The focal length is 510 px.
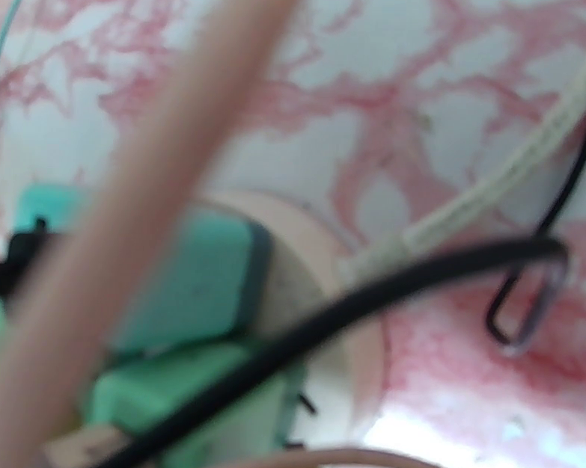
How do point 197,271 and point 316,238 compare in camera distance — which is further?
point 316,238

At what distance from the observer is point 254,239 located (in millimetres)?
114

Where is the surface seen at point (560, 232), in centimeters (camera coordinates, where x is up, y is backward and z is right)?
(0.1, -11.1, 6.8)

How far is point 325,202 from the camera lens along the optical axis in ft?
0.473

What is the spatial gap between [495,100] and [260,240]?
0.230ft

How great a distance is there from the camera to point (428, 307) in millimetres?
131

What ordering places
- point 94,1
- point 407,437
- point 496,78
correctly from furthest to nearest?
point 94,1
point 407,437
point 496,78

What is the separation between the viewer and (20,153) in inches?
8.88

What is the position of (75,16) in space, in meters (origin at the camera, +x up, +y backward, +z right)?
(0.101, -0.195, -0.094)

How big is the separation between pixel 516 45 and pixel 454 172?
0.038 metres

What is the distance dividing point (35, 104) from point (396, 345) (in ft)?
0.649

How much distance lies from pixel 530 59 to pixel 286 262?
0.083 metres

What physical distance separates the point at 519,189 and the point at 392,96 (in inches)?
1.66

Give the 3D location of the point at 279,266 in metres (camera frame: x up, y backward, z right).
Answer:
(-0.008, -0.122, -0.003)

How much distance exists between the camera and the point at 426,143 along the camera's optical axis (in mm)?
127

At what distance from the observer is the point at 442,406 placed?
0.425ft

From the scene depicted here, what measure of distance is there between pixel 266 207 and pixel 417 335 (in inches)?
2.21

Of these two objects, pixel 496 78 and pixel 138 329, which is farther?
pixel 496 78

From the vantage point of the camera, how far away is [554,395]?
0.113 metres

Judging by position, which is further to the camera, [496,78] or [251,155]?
[251,155]

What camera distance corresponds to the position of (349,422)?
0.116 meters

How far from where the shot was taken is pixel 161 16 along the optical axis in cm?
16.9

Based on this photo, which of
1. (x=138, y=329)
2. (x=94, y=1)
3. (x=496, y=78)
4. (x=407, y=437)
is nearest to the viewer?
(x=138, y=329)
